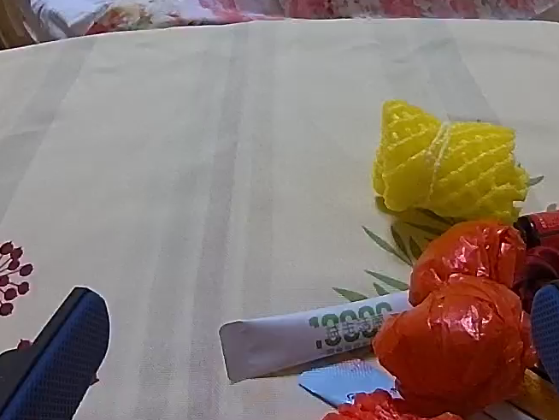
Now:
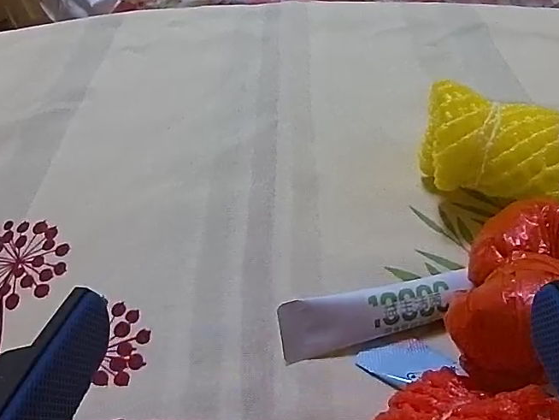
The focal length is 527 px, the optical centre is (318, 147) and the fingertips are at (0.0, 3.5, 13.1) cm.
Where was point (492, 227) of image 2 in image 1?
[434, 249]
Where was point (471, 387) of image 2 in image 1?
[404, 411]
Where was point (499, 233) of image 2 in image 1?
[439, 256]
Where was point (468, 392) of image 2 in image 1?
[399, 415]
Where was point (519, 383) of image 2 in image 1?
[440, 410]
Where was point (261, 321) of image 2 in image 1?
[209, 340]
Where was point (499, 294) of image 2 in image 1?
[425, 320]
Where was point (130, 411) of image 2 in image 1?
out of view
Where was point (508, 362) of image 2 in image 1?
[434, 387]
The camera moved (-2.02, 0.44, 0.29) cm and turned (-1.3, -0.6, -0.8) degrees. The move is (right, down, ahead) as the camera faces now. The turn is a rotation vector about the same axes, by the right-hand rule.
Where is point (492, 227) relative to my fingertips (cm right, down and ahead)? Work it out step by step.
Same point in image 1: (434, 249)
Lens distortion: too large to triangulate
Depth ≈ 18.5 cm
Right of the camera ≈ 6.4 cm
Down from the camera ≈ 2.9 cm
Offset = (right, down, depth) − fingertips = (6.4, 2.9, 18.5) − (0.0, 3.5, 13.1) = (6.4, -0.6, 5.4) cm
Is that point where the fingertips would close? no
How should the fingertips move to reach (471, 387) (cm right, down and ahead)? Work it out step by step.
Same point in image 1: (404, 411)
Lens distortion: too large to triangulate
Depth ≈ 14.2 cm
Right of the camera ≈ 4.6 cm
Down from the camera ≈ 7.2 cm
Offset = (right, down, depth) − fingertips = (4.6, 7.2, 14.2) − (0.0, 3.5, 13.1) = (4.6, 3.7, 1.1) cm
Is that point where the fingertips would close? no
